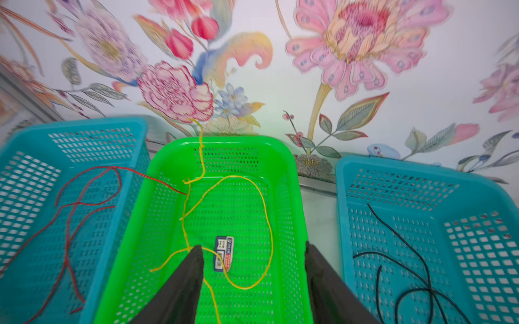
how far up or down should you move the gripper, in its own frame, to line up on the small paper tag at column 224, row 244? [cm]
19.9 cm down
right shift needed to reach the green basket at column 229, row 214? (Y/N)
N
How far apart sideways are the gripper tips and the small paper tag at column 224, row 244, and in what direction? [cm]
5.6 cm left
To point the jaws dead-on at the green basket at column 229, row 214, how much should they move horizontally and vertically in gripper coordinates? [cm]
5.1 cm left and 17.5 cm down
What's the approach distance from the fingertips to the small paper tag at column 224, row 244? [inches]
6.6 in
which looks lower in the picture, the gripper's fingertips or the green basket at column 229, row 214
the gripper's fingertips
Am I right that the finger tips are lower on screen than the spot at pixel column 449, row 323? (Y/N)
N
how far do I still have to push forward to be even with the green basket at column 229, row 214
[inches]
8.5 in
